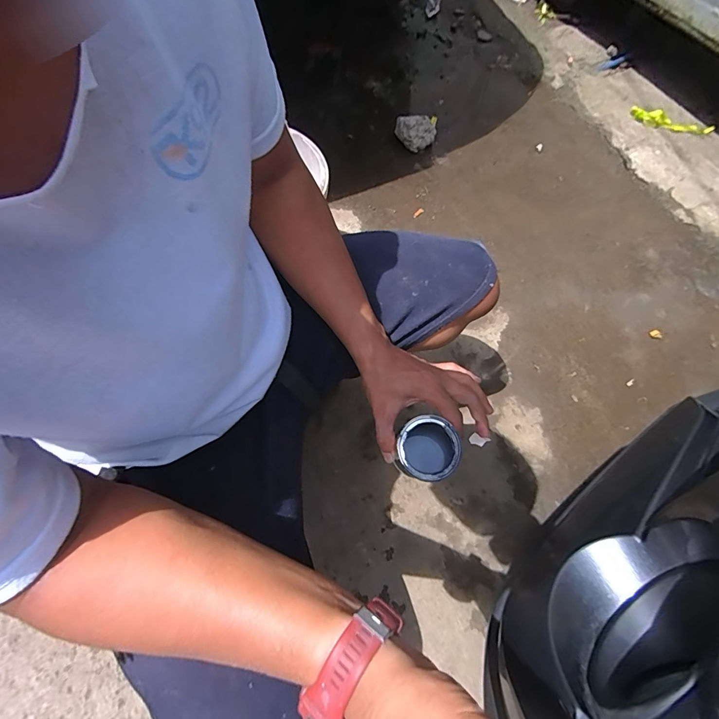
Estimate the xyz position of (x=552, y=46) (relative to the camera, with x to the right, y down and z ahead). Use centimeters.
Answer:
(70.3, -113.8, 140.7)

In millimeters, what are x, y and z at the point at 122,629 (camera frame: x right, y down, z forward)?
(-144, 164, 234)

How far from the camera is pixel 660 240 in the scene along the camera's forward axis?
1.061 metres

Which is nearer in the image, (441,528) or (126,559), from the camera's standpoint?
(126,559)

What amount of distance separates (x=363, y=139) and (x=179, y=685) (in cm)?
135.1

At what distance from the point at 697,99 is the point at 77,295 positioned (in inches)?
72.09

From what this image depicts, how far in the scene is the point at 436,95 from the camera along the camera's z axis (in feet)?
4.340

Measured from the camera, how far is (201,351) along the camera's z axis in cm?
30.6

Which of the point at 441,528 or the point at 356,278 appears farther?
the point at 441,528

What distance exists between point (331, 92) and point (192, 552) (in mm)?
1472

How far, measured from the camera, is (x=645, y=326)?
949 millimetres

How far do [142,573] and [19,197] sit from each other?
219mm

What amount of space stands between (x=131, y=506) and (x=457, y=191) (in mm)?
1133

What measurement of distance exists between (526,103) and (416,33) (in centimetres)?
50.7

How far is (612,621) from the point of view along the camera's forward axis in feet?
1.036

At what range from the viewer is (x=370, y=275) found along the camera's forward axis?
0.508 meters

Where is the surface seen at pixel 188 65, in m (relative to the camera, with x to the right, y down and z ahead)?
(-0.105, -0.180, 0.237)

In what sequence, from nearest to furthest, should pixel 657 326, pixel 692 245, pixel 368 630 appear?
pixel 368 630 → pixel 657 326 → pixel 692 245

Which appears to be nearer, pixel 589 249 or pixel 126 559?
pixel 126 559

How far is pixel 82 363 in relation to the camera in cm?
22.6

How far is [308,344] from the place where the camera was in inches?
19.59

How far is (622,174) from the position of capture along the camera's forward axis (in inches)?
46.61

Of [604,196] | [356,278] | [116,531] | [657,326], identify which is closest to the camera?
[116,531]
